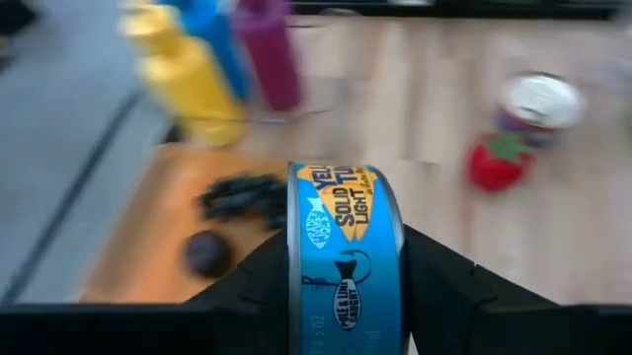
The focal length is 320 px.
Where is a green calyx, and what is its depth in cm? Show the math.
Location: (506, 146)
Edge pixels: (495, 136), (520, 161)
Size in pixels = √((520 − 495)² + (161 − 136)²) = 35 px
True size ≈ 3.5 cm
Depth = focal length × true size ÷ size in pixels = 320 × 3.5 ÷ 35 = 32.0 cm
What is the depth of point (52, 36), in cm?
222.8
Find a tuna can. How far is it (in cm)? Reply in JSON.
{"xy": [346, 228], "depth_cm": 8.8}
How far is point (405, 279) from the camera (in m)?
0.09
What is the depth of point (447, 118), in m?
0.43
